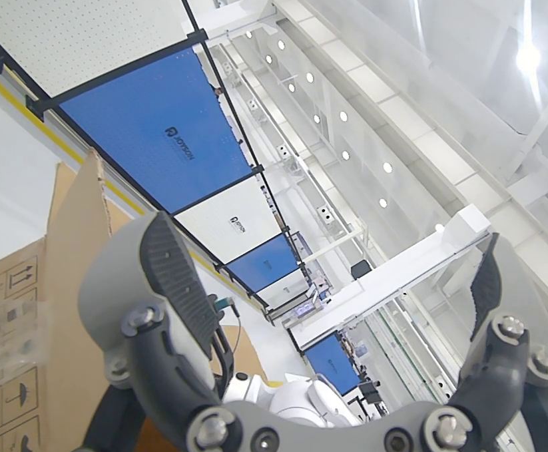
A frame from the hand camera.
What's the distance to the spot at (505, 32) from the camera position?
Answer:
about 5.98 m
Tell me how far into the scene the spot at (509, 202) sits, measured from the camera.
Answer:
about 7.13 m
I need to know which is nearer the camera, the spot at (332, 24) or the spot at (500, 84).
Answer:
the spot at (500, 84)
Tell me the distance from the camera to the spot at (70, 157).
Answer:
about 2.33 m
